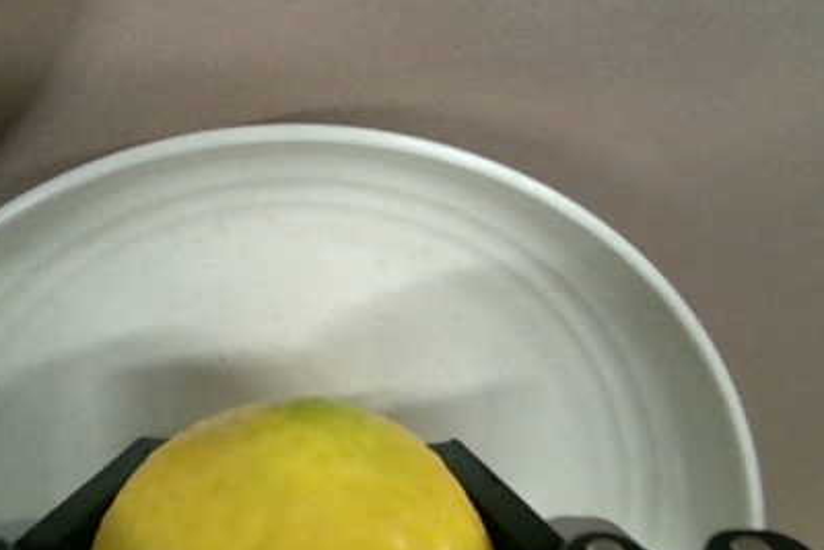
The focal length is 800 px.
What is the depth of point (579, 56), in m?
0.172
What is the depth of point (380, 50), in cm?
16.8
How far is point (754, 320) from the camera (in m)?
0.189
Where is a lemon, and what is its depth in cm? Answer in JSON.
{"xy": [289, 526], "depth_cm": 10.7}
